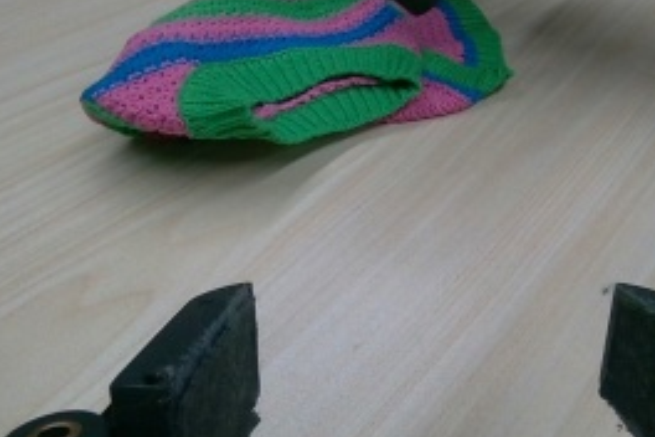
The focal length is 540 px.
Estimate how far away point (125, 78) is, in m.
0.20
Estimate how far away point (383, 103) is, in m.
0.24
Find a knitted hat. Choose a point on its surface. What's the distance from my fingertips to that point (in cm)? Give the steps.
Where the fingertips would meet: at (430, 321), depth ~ 11.4 cm
Knitted hat: at (284, 65), depth ~ 23.0 cm
Forward = object depth - fingertip depth = 23.0 - 11.4 = 11.6 cm
Right of the fingertips ~ -5.3 cm
Down from the fingertips ~ -10.2 cm
Distance = sqrt(forward**2 + right**2 + down**2) = sqrt(11.6**2 + (-5.3)**2 + (-10.2)**2) = 16.3 cm
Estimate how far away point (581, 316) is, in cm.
18.7
